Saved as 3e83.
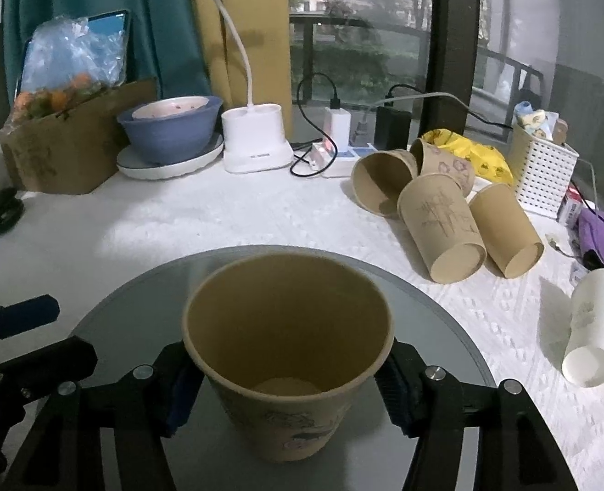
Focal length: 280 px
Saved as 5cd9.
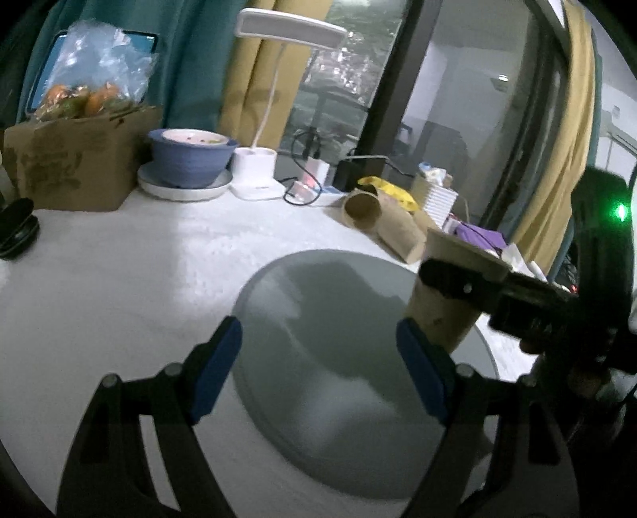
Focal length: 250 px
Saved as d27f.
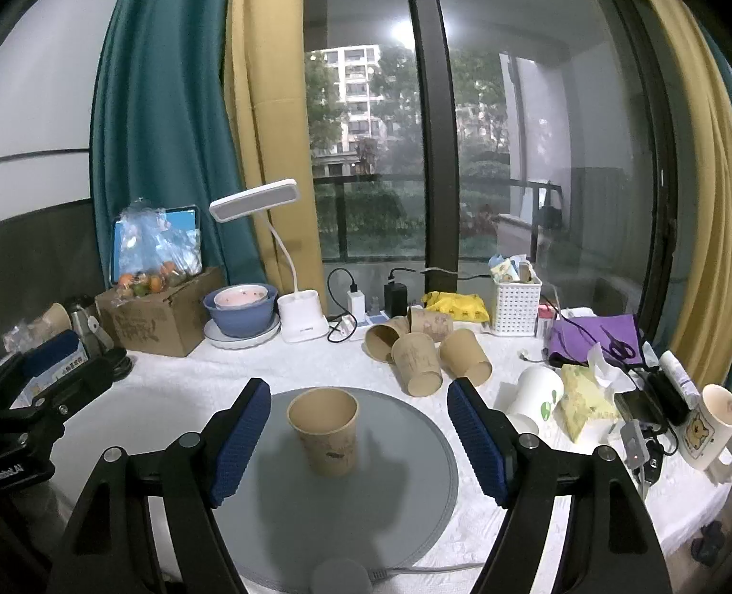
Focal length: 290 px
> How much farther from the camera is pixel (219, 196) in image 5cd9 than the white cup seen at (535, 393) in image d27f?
8.5 centimeters
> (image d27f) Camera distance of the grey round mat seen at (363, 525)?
approximately 22.5 centimeters
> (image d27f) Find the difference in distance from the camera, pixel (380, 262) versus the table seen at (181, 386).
approximately 34.0 centimeters
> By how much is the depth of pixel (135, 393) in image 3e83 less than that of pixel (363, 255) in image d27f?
70.5 centimeters
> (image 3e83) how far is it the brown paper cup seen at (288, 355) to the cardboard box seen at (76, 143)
approximately 38.9 centimeters
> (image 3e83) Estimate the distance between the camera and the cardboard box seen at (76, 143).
approximately 28.1 centimeters
